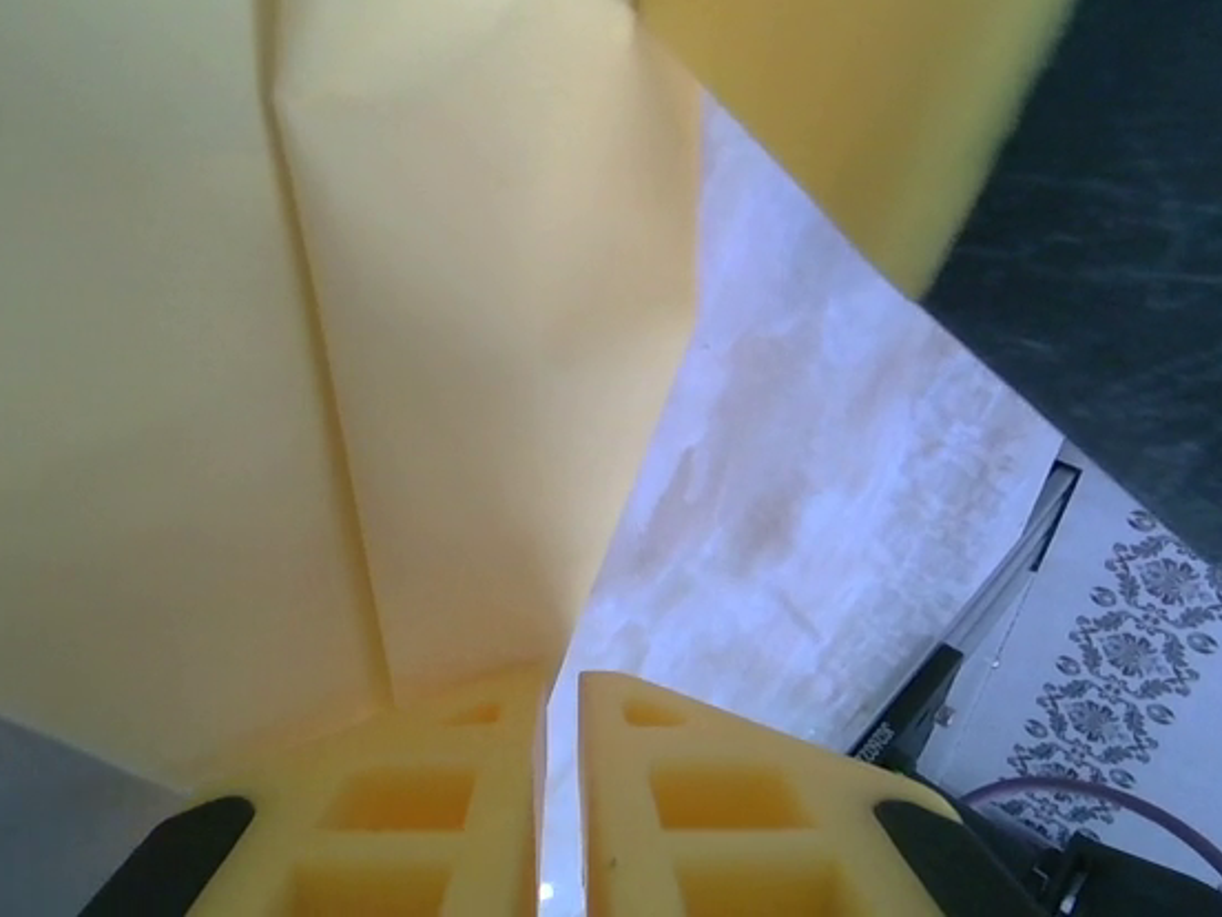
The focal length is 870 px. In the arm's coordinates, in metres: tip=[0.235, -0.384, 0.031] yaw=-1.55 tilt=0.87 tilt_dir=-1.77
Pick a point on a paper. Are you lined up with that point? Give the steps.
Paper: at (317, 364)
Where the gripper would land, going straight down: (476, 643)
Offset right in the image ≈ -0.011 m
Offset up in the image ≈ 0.043 m
Image right, in the arm's axes = (cos(yaw), sin(yaw)) = (cos(-1.55), sin(-1.55)) = (0.021, -1.000)
Image up, in the arm's axes = (-sin(yaw), cos(yaw)) = (1.000, 0.021)
Move = offset right * image right + offset up * image up = -0.011 * (0.021, -1.000) + 0.043 * (1.000, 0.021) = (0.043, 0.012) m
New position = tip + move = (0.235, -0.384) + (0.043, 0.012) = (0.278, -0.372) m
Length of the move = sqrt(0.043^2 + 0.012^2) = 0.045 m
Lined up (within 0.02 m)? 0.045 >= 0.02, so no
